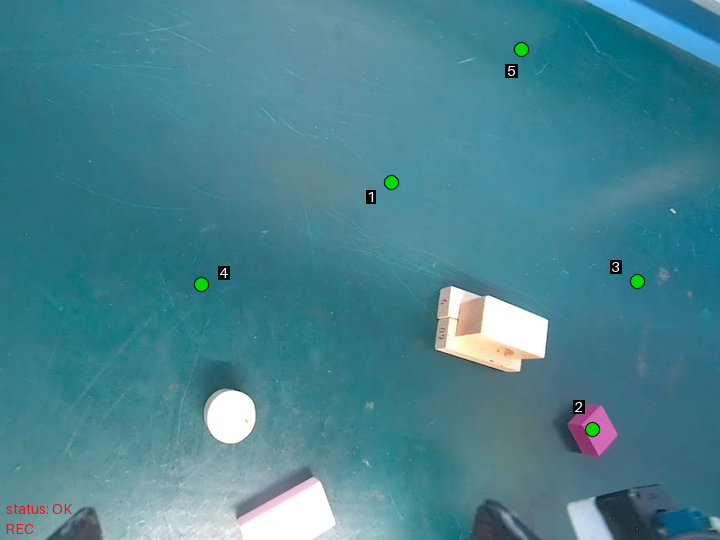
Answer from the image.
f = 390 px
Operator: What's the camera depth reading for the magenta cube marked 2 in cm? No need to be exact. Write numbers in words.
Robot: Thirty-seven centimetres.
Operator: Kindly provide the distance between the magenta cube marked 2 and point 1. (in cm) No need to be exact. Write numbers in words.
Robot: Twenty-six centimetres.
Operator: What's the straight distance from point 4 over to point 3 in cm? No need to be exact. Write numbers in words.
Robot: Forty-four centimetres.
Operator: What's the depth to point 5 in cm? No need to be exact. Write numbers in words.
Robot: Forty-six centimetres.
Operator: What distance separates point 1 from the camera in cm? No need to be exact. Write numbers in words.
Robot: Thirty-five centimetres.
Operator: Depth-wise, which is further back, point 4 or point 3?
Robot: Point 3.
